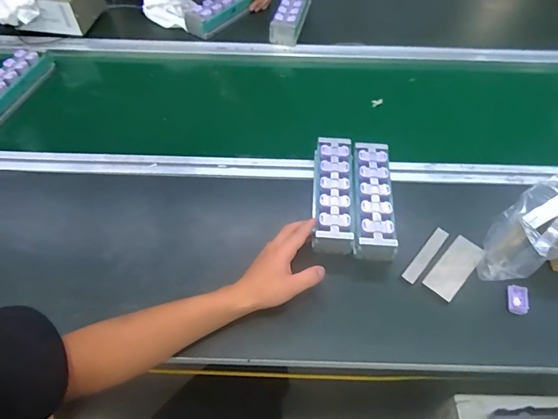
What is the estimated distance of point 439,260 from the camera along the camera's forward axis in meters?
0.573

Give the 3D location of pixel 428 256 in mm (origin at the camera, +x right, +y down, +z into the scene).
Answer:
(217, 68, 586)

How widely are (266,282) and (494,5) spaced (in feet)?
3.827

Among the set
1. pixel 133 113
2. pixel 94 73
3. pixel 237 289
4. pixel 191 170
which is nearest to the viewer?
pixel 237 289

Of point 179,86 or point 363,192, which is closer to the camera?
point 363,192

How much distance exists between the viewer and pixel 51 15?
0.848 meters

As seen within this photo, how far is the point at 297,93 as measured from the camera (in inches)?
38.71

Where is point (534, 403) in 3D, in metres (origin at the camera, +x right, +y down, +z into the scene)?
(0.350, 0.265, 0.548)

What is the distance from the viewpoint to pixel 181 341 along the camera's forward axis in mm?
490

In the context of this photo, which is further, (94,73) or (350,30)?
(350,30)

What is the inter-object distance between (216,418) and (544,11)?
129.5 centimetres

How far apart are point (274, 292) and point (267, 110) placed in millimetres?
644

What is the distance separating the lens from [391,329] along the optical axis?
0.592 m

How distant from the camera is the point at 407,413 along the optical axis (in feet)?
3.460

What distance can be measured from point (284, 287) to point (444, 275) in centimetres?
23.1

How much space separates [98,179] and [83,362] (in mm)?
331

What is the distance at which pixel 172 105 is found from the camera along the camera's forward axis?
1.023 metres

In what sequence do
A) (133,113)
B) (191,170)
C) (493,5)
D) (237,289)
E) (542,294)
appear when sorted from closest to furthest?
(237,289)
(542,294)
(191,170)
(133,113)
(493,5)

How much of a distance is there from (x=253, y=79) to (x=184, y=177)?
38.1 cm

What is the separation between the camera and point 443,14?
123.7 cm

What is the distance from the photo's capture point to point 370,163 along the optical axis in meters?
0.632

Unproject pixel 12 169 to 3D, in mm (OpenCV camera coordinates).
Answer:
(-439, -66, 680)

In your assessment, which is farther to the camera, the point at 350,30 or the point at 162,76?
the point at 350,30
